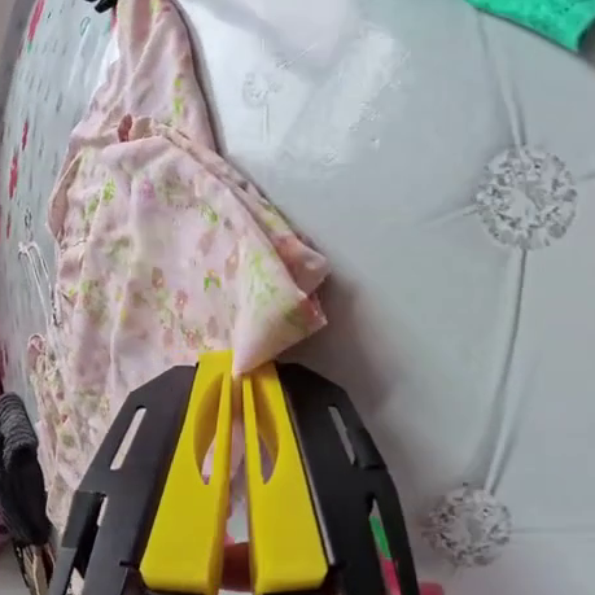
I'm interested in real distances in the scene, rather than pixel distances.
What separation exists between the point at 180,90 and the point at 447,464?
242 mm

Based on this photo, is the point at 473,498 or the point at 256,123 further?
the point at 256,123

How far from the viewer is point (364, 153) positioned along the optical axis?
0.137 metres

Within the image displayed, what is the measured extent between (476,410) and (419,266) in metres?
0.050

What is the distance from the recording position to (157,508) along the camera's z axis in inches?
2.42

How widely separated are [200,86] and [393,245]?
6.45 inches

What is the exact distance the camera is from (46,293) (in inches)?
18.51

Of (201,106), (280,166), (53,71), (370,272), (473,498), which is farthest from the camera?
(53,71)

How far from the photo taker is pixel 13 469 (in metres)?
0.552

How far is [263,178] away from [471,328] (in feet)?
0.370

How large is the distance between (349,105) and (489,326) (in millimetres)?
98

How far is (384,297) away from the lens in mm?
132

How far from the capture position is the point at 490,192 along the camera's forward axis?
0.108 meters

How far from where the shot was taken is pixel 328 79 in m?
0.147

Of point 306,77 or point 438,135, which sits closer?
point 438,135

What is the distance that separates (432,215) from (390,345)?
0.047 metres

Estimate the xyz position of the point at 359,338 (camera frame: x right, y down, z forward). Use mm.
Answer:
(24, 15, 137)

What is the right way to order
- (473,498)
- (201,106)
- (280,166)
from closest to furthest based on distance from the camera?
(473,498) < (280,166) < (201,106)

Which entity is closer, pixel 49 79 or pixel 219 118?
pixel 219 118

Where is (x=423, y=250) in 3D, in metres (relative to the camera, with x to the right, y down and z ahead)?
(0.043, -0.016, 0.123)

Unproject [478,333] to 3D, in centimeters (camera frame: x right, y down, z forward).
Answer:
(5.8, 0.9, 11.0)

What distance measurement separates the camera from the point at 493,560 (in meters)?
0.095

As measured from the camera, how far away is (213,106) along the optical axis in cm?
19.8
